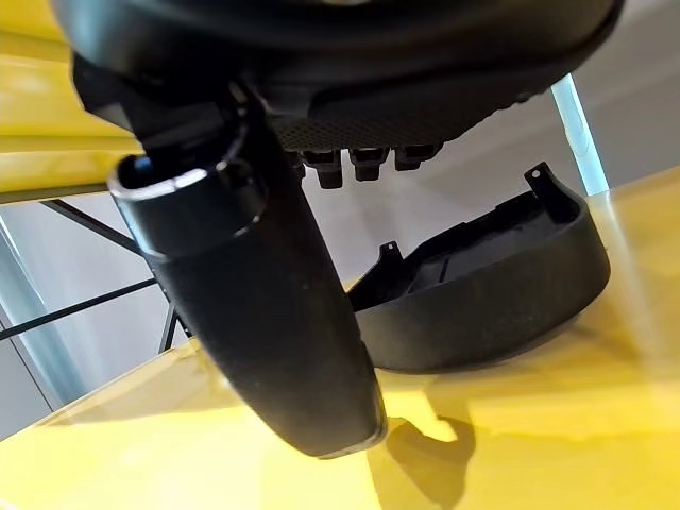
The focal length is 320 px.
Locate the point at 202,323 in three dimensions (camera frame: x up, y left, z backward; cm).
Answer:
(-1.2, 2.6, -6.2)

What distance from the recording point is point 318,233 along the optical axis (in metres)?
0.068

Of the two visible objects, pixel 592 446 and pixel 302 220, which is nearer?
pixel 302 220

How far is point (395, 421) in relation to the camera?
0.128 meters

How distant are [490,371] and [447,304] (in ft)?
0.109

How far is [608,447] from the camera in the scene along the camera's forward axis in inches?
3.29

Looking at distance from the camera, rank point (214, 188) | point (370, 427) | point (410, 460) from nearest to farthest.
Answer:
point (214, 188), point (370, 427), point (410, 460)

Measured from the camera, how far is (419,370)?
139 mm

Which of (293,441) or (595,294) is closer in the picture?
(293,441)

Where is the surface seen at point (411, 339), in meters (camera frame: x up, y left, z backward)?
(-0.032, -0.031, -0.134)

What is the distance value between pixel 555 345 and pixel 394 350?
63 mm

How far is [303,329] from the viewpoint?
65 mm

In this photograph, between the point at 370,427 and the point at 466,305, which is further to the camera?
the point at 466,305

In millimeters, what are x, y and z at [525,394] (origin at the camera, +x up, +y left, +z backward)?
(-46, -66, -113)

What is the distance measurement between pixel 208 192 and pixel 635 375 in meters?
0.133

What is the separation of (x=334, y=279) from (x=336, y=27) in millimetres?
44

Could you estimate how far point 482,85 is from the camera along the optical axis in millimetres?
62

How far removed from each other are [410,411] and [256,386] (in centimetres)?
8.2

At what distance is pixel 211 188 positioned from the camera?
0.168 feet

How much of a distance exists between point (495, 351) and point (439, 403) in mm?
30

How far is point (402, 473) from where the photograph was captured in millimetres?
105

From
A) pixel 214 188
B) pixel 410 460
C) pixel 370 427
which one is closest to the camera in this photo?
pixel 214 188

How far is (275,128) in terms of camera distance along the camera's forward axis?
0.067 metres
